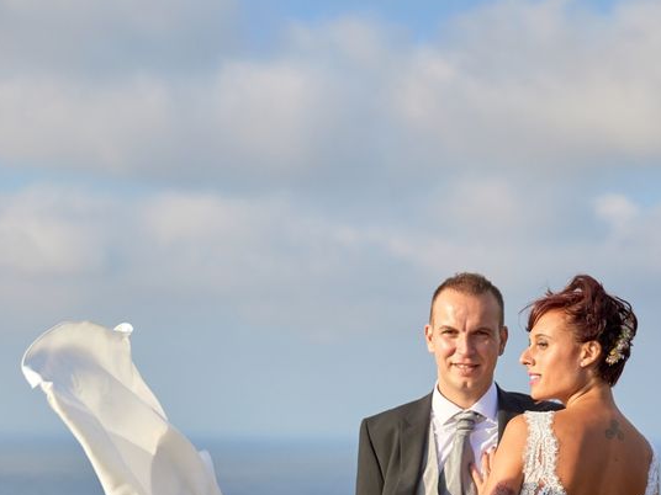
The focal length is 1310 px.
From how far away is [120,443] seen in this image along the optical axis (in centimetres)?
504

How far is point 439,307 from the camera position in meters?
5.75

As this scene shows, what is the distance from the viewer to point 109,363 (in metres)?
5.13

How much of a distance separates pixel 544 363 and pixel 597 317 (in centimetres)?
26

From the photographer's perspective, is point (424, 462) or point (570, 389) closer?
point (570, 389)

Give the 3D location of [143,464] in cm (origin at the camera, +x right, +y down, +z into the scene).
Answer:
(-72, 84, 508)

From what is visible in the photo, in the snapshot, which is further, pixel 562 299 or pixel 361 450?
pixel 361 450

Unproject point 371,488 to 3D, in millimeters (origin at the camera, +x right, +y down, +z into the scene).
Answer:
(183, 1070, 5831)

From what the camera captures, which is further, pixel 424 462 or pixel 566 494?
pixel 424 462

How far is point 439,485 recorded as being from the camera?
566 cm

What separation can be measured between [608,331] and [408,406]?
133cm

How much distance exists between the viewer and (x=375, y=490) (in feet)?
19.1

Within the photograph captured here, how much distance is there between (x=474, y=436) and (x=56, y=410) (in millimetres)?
1887

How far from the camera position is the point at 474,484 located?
562cm

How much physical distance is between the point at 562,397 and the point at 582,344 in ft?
0.71

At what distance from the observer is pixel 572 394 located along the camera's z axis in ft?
16.0

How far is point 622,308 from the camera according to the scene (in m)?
4.92

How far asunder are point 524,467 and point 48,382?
1.77 m

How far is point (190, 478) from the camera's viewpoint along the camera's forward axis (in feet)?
17.0

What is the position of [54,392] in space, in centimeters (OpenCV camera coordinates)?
(-101, 53, 485)

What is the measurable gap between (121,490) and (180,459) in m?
0.27
